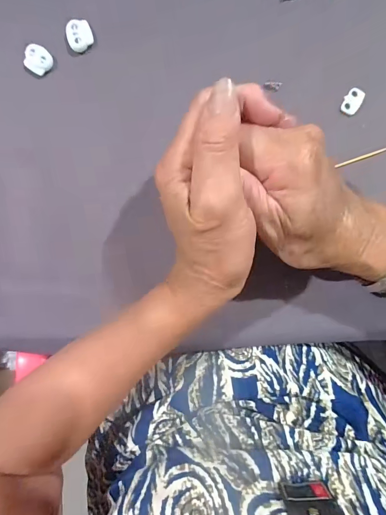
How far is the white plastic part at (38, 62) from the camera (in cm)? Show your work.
Edges: (38, 44), (38, 76)
True size ≈ 2.5 cm
Size in pixels = 76 - 44 = 32 px
Focal length ≈ 320 px
Distance from the camera = focal length × true size / size in pixels = 320 × 2.5 / 32 = 25.0 cm
